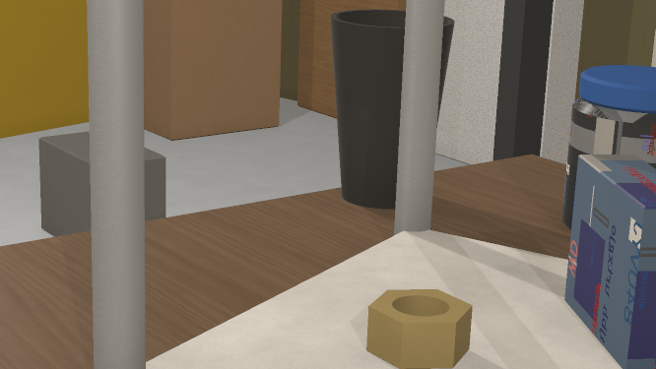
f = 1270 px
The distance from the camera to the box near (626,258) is 0.520 m.
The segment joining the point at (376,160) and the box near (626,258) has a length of 0.276 m.
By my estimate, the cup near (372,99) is 0.763 m from the camera.
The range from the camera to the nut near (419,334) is 0.515 m.
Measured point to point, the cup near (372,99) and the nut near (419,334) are 0.273 m apart.
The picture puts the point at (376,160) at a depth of 0.776 m.
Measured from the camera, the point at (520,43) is 2.123 m away.
